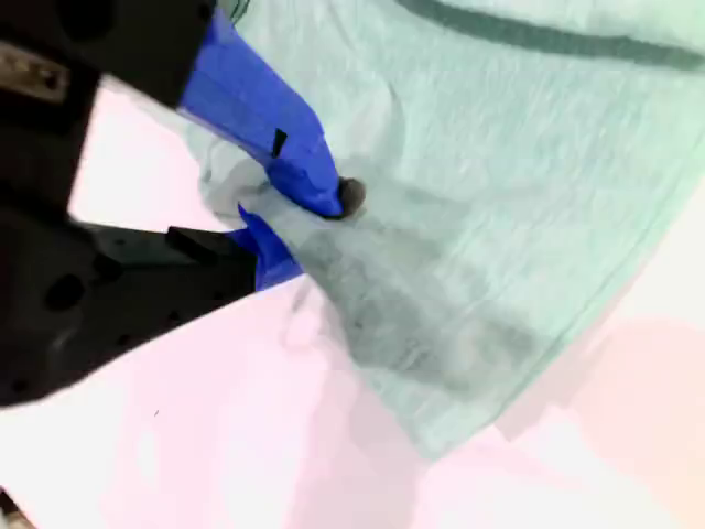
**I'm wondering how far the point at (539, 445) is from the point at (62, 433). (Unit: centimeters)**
27.6 cm

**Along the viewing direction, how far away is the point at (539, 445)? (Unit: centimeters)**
13.0 cm

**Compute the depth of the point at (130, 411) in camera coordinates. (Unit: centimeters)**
24.1 cm

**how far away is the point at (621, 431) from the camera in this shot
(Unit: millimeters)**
118 mm

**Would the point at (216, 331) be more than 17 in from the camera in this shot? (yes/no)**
no

